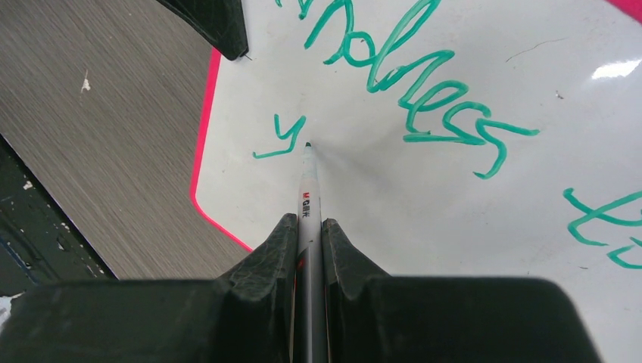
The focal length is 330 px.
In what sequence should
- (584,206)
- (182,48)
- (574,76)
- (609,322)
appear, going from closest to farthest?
1. (574,76)
2. (584,206)
3. (609,322)
4. (182,48)

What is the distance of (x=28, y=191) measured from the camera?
32.9 centimetres

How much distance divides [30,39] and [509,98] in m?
0.428

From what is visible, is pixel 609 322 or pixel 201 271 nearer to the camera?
pixel 609 322

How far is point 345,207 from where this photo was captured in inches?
8.11

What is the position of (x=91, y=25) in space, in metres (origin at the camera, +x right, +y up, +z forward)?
(-0.225, 0.160, 0.323)

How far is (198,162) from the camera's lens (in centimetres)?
25.2

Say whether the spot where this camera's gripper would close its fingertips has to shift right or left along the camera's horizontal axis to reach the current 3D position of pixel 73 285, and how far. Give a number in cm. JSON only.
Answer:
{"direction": "left", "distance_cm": 2.3}

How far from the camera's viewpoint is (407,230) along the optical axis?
19.3 centimetres

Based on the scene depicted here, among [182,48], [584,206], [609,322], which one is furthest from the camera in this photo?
[182,48]

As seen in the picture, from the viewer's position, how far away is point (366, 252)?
0.732ft

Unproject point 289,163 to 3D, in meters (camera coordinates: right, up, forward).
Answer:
(-0.017, 0.014, 0.206)

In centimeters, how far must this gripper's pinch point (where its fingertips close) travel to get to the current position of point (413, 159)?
6.1

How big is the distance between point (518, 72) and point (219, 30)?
0.433 ft

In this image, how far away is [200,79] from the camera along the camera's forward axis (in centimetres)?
32.3

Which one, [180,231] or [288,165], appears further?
[180,231]

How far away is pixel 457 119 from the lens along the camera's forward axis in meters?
0.141

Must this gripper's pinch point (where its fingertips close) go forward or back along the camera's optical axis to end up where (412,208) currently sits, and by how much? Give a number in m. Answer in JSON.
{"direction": "forward", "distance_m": 0.032}

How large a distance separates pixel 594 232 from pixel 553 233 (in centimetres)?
1.5

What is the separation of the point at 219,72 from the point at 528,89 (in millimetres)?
154

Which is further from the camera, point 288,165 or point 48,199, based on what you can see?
point 48,199

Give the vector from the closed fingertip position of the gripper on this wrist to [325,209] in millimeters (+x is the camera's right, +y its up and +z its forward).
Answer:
(9, 2, 67)

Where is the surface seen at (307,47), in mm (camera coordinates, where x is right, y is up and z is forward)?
(-4, 65, 153)

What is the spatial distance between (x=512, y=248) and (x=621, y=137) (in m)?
0.070

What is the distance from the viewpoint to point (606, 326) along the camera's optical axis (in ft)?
0.550

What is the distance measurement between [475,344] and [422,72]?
0.127 m

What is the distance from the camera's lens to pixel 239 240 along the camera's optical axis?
0.976ft
